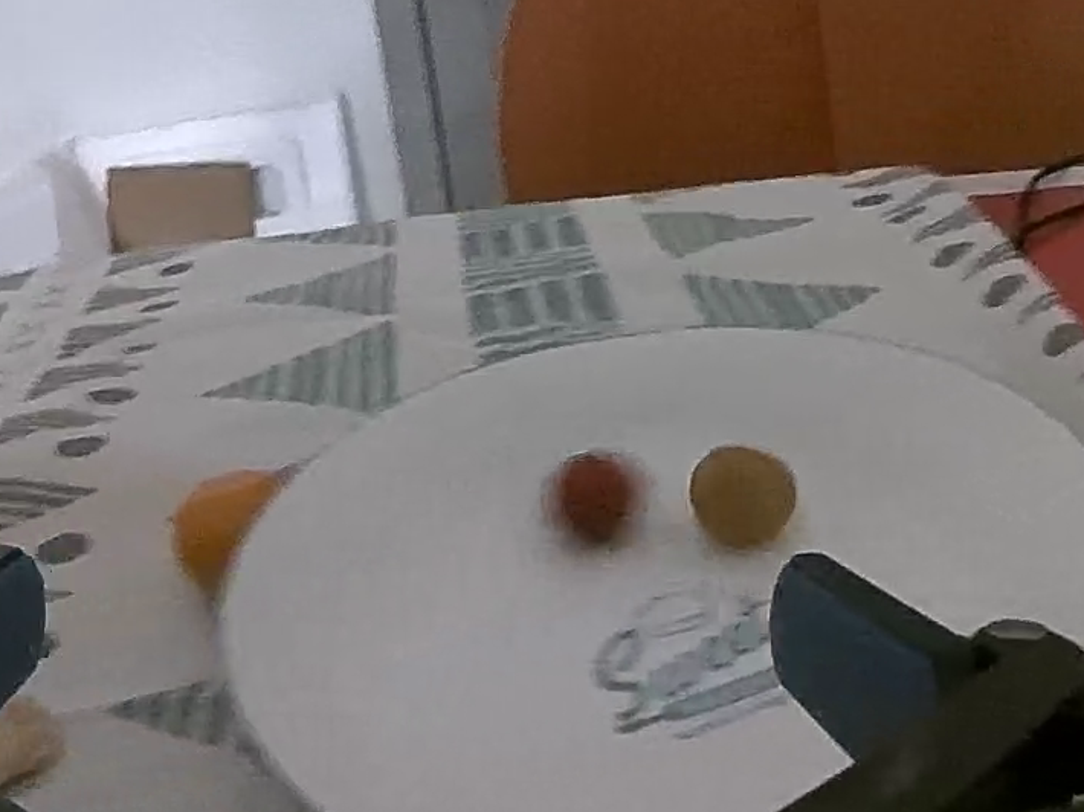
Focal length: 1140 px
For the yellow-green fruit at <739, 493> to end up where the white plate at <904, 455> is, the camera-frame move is 46mm to the right, 9mm up and 2mm back.
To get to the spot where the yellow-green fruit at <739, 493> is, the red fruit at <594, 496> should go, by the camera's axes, 37mm to the right, 1mm up and 9mm back.
